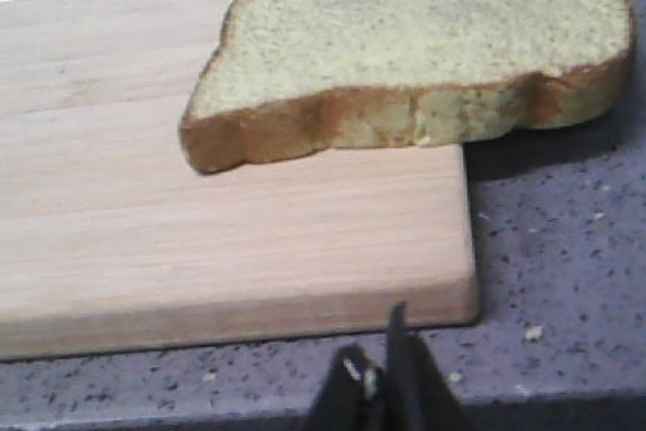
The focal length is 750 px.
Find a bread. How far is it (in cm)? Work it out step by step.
Position in the image: (411, 43)
Edges: (200, 79), (633, 26)
Span in the image = √((633 - 200)² + (79 - 26)²) = 436 px
Actual span ≈ 13.9 cm
Depth = focal length · actual span / span in the image = 750 · 13.9 / 436 = 23.9 cm
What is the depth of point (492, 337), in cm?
18.1
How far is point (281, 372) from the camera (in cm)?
18.1
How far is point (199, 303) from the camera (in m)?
0.185
